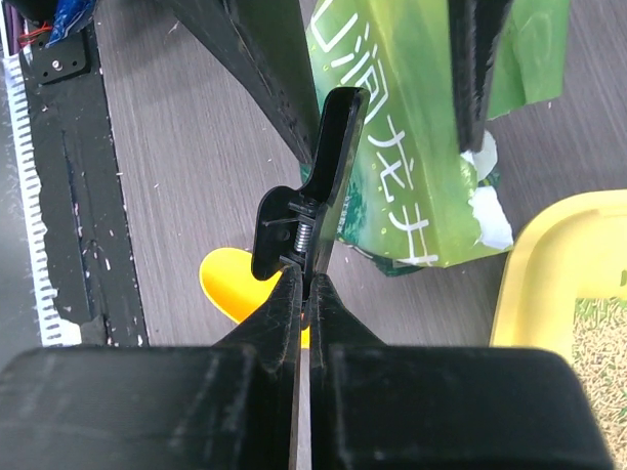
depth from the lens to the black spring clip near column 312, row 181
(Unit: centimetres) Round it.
I'd estimate 14 cm.
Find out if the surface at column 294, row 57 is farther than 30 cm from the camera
no
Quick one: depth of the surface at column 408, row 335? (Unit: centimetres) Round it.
About 38 cm from the camera.
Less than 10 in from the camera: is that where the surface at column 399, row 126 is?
yes
